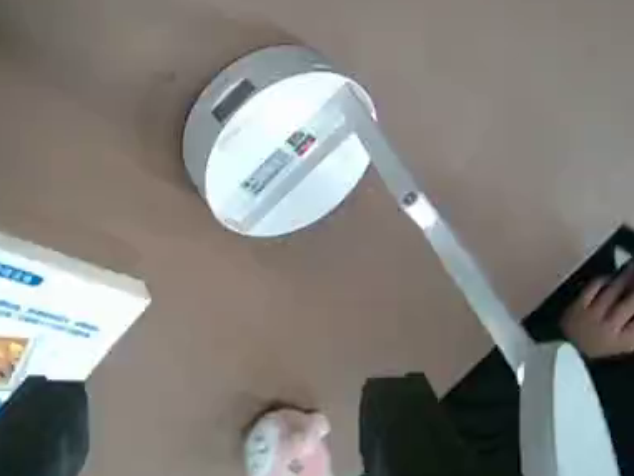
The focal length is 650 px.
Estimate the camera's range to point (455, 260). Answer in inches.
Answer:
Approx. 12.4 inches.
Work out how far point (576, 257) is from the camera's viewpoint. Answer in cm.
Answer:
Approx. 76.5 centimeters.
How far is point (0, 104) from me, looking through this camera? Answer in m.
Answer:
Approx. 0.309 meters.
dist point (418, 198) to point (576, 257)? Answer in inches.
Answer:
Approx. 20.3 inches.
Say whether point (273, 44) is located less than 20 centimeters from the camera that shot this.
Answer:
No.
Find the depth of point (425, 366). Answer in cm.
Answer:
Approx. 74.3 centimeters.
